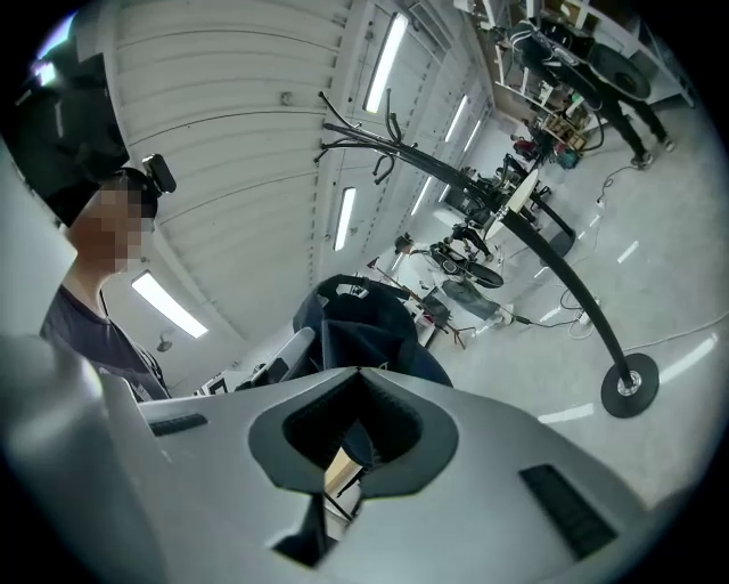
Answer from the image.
The point at column 427, row 306 is further than the point at column 461, row 295 by how much?
2.2 ft
which is nearer, the point at column 202, row 260 or the point at column 279, row 292
the point at column 202, row 260
What distance is the point at column 433, row 303 from the camera at?
8.1 ft
Camera distance of the point at column 313, row 219?
8.6 ft
distance camera the point at column 221, row 246
5.5 ft
